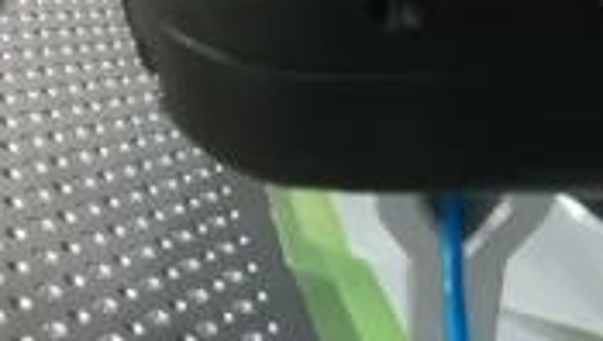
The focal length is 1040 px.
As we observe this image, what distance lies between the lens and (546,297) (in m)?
0.587

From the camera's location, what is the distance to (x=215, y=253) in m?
0.443

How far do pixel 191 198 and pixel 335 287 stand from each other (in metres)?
0.076

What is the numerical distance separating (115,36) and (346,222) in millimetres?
167

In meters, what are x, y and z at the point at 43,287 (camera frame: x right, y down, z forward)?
(-0.090, 0.041, 0.370)

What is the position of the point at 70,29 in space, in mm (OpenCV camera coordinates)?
(-120, -73, 569)

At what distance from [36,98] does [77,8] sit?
12.6cm

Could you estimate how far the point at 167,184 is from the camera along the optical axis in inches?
18.82

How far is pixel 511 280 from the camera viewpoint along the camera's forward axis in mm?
586

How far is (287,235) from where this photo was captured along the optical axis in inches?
19.27

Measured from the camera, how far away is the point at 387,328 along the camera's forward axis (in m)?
0.460

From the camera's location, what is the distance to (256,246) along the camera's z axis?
0.466 meters

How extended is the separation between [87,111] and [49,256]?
0.124 m

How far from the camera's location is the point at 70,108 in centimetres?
49.4

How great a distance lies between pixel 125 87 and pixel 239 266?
0.140 meters

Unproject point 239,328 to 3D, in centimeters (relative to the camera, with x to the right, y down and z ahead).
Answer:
(-2.4, 6.1, 40.4)

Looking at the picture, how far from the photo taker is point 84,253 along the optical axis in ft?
1.305
